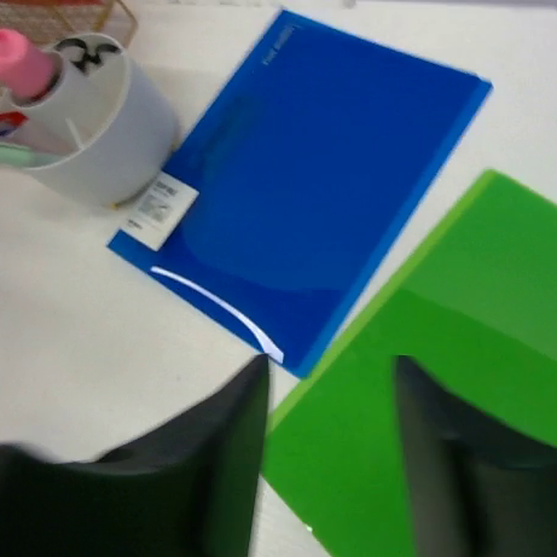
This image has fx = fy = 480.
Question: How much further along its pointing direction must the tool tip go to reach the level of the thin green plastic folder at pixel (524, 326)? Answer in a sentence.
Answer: The thin green plastic folder at pixel (524, 326) lies ahead of the gripper tips, along the gripper axis, by 13.5 centimeters.

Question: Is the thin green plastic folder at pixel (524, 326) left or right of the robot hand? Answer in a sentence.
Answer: The thin green plastic folder at pixel (524, 326) is positioned to the gripper's right.

